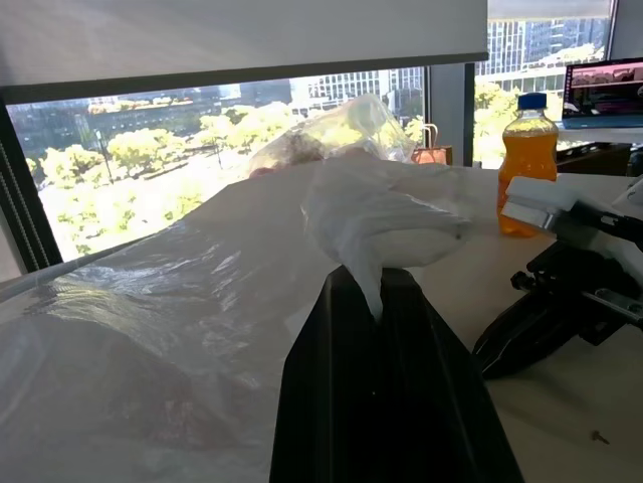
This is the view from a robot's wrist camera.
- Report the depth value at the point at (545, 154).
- 0.426m from the camera.
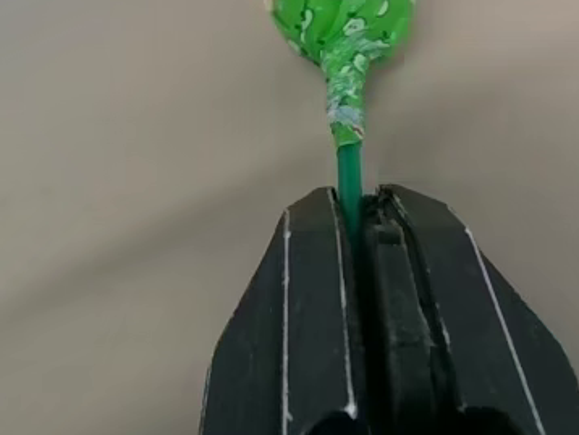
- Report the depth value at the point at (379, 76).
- 0.111m from the camera.
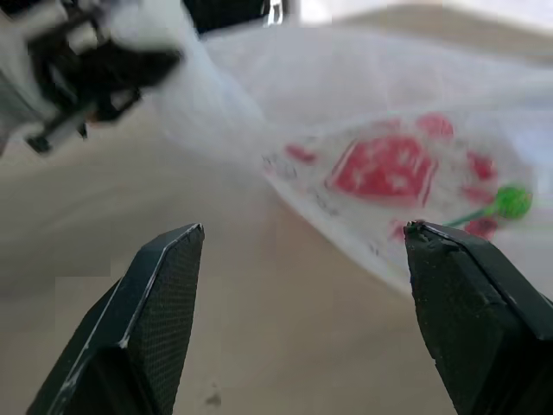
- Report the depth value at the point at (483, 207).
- 0.260m from the camera.
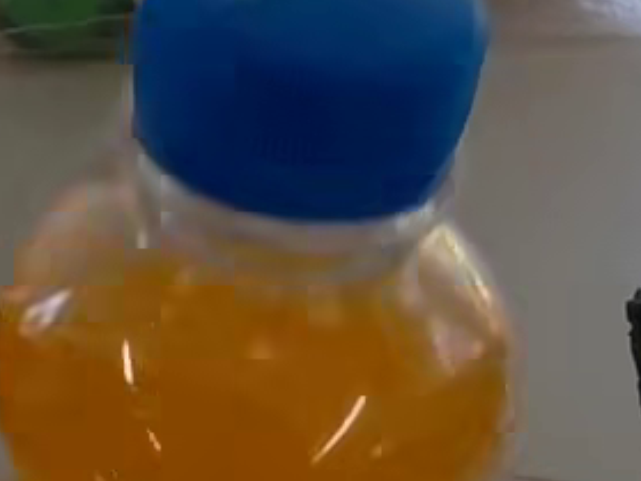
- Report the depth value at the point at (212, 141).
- 0.070m from the camera.
